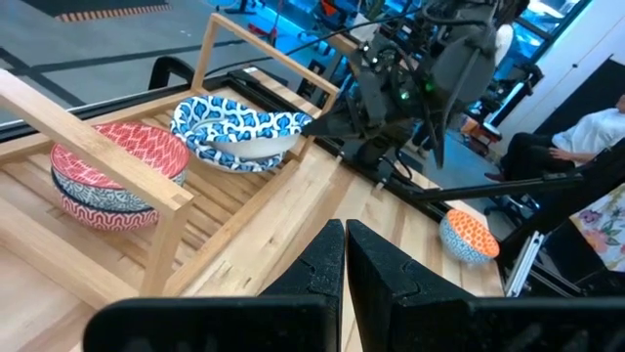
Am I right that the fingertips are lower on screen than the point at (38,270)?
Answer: No.
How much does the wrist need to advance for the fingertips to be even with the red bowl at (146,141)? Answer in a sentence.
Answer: The forward offset of the red bowl at (146,141) from the gripper's fingertips along the approach axis is 26.5 cm.
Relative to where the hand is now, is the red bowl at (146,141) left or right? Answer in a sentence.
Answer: The side of the gripper that the red bowl at (146,141) is on is the left.
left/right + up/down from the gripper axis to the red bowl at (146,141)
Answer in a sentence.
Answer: Aligning the claw with the red bowl at (146,141) in the gripper's own frame takes 20.9 cm to the left and 2.9 cm down.
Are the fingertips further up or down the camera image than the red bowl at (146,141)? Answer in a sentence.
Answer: The fingertips are further down in the camera image.
